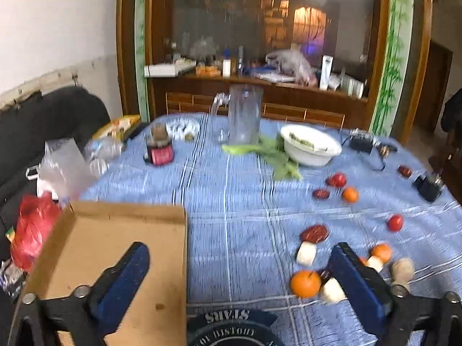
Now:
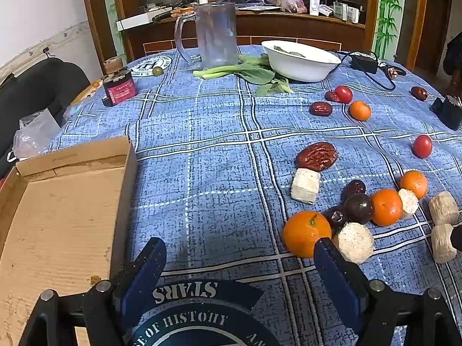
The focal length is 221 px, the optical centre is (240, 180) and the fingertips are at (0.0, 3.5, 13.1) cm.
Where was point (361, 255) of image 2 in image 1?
[337, 298]
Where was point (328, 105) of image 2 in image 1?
[327, 191]
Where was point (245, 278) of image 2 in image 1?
[266, 308]
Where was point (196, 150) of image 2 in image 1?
[230, 220]
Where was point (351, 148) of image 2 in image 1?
[340, 226]
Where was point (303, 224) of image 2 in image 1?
[303, 277]
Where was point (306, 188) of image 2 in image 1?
[306, 255]
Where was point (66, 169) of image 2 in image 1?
[121, 217]
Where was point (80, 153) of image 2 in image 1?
[139, 209]
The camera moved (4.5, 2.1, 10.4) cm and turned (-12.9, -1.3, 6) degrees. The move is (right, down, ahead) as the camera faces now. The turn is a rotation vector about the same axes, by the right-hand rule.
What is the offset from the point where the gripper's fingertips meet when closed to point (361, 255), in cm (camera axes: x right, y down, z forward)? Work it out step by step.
In image 1: (337, 298)
Lens distortion: too large to triangulate
Estimated depth: about 13.7 cm
Right of the camera: about 8.8 cm
Down from the camera: about 5.5 cm
From the fingertips = (right, down, depth) - fingertips = (8.8, 5.5, 13.7) - (0.0, 3.5, 13.1) = (8.8, 2.0, 0.6) cm
Would the fingertips close on that exact spot? no
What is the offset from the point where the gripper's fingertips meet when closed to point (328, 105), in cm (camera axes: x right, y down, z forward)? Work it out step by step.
In image 1: (327, 191)
Lens distortion: too large to triangulate
Estimated depth: about 28.2 cm
Right of the camera: about 12.5 cm
Down from the camera: about -10.6 cm
From the fingertips = (right, down, depth) - fingertips = (12.5, -10.6, 28.2) - (0.0, 3.5, 13.1) = (12.5, -14.1, 15.1) cm
Would the fingertips close on that exact spot? no
